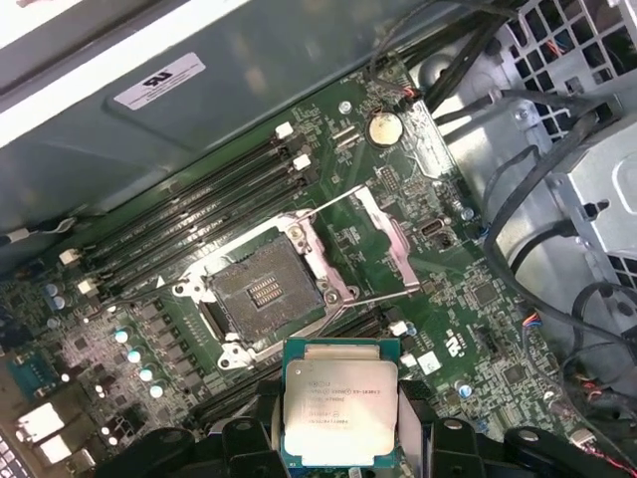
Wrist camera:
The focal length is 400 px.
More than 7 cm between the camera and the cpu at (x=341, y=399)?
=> yes
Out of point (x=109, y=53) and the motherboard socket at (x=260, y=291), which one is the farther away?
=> The motherboard socket at (x=260, y=291) is deeper.
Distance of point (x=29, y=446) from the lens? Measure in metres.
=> About 0.231 m from the camera.
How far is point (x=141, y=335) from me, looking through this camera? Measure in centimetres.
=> 25.5 cm from the camera.
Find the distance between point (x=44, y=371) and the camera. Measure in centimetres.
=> Estimated at 25.3 cm.
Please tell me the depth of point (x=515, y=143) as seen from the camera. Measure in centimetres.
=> Maybe 26.1 cm.
